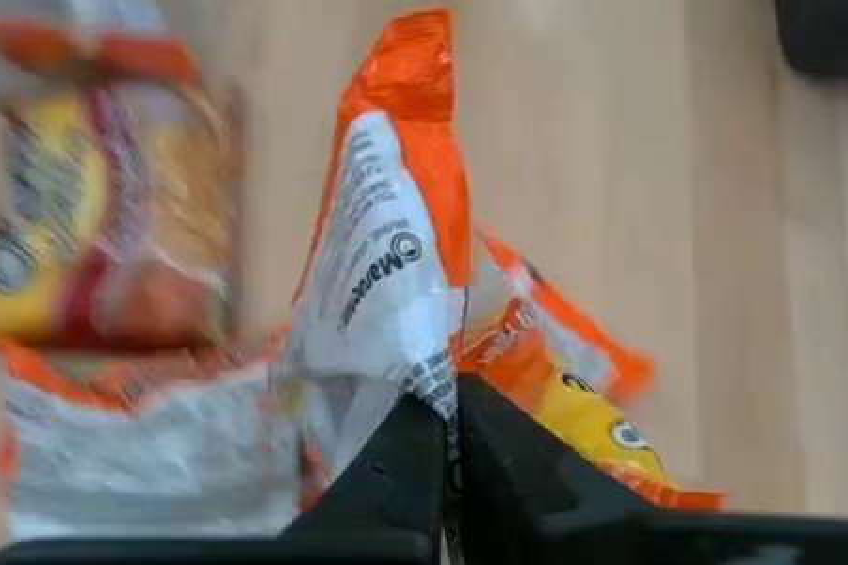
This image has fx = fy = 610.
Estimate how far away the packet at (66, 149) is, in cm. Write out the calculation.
True size ~ 14.6 cm
Edges: (66, 29), (66, 345)
Size in the image = 345 - 29 = 316 px
Depth = focal length * true size / size in the image = 610 * 14.6 / 316 = 28.2 cm
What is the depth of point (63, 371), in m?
0.25
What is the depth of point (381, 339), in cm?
10.4
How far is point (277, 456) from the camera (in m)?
0.22
